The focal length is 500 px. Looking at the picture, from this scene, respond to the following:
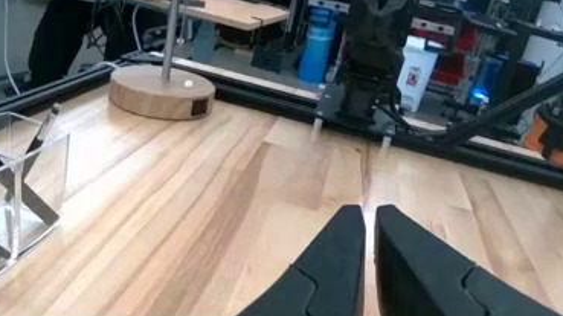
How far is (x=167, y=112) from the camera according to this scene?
0.648m

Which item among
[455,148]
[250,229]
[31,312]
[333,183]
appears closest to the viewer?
[31,312]

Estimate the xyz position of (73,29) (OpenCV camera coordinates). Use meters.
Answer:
(-1.085, -0.678, 2.683)

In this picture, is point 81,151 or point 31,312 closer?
point 31,312

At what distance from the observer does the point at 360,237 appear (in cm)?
8.8

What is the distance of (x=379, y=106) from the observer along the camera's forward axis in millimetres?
763

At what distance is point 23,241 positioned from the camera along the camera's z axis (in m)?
0.377

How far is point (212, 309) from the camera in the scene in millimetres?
352

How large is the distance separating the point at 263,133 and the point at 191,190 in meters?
0.201

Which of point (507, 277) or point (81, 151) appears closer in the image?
point (507, 277)

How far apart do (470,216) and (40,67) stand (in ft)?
8.962

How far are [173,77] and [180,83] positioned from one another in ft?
0.085

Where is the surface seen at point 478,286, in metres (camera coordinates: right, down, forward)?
(0.028, 0.018, 0.068)

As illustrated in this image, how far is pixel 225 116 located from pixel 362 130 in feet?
0.662

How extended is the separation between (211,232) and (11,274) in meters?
0.150

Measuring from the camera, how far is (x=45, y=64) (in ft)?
9.048

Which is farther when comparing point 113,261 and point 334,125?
point 334,125

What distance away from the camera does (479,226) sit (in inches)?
21.61

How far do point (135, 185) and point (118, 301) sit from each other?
0.535ft

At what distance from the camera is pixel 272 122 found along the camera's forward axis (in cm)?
72.3

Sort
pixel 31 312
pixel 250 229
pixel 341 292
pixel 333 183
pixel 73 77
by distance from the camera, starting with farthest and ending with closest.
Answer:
pixel 73 77 > pixel 333 183 > pixel 250 229 > pixel 31 312 > pixel 341 292

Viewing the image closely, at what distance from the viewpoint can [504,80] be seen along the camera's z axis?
331.8cm

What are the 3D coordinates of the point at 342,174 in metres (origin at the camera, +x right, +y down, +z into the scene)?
(0.076, 0.020, 0.607)
